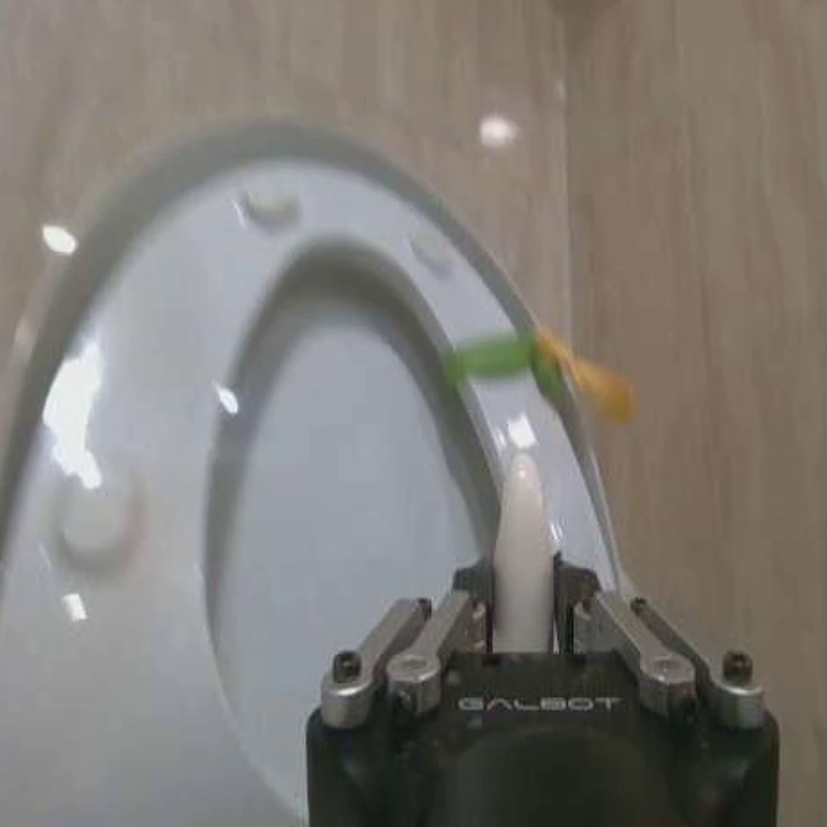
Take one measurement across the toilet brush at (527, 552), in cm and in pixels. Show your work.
True size ≈ 2.0 cm
Edge pixels: (495, 551), (554, 554)
Apparent size = sqrt((554 - 495)^2 + (554 - 551)^2) = 59 px
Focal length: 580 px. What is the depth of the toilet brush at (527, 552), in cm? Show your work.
Distance = focal length * true size / apparent size = 580 * 2.0 / 59 = 19.7 cm
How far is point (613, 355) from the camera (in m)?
0.901
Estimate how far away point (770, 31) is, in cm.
73.9
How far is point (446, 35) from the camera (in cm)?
95.1
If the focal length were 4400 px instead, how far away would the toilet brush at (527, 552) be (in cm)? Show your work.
Distance = focal length * true size / apparent size = 4400 * 2.0 / 59 = 149.2 cm
